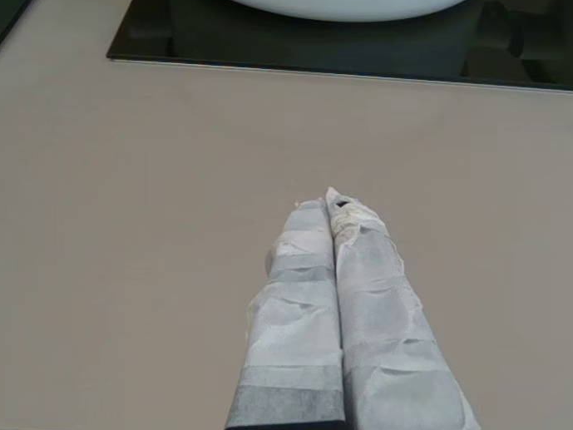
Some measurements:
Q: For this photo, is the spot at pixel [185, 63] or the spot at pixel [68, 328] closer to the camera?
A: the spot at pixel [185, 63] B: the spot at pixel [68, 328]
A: B
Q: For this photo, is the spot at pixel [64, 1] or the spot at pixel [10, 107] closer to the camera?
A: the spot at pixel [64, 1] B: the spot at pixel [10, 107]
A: B
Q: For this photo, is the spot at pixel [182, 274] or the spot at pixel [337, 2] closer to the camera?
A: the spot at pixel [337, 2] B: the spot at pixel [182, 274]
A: B
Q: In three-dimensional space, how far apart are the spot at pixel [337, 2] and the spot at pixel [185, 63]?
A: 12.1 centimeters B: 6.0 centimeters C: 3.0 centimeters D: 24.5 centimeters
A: A
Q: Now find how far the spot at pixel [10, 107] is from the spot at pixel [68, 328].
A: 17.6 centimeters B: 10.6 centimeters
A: A
